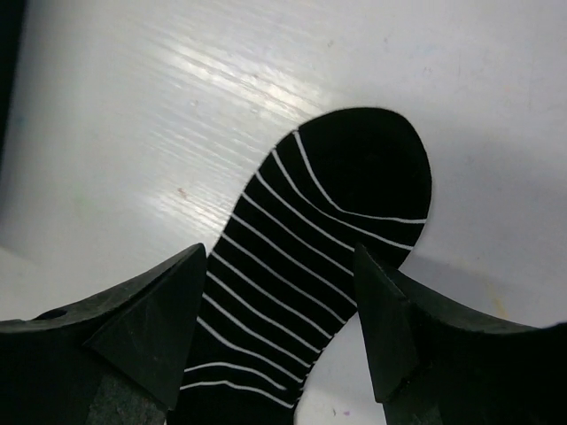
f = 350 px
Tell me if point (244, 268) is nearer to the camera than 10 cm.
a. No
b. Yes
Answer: a
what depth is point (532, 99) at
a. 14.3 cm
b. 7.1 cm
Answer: a
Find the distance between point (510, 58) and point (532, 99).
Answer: 1.9 cm.
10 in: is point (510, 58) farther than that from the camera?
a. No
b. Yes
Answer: a
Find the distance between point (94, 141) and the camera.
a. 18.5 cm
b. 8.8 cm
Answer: a
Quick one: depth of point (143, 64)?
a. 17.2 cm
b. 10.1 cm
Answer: a
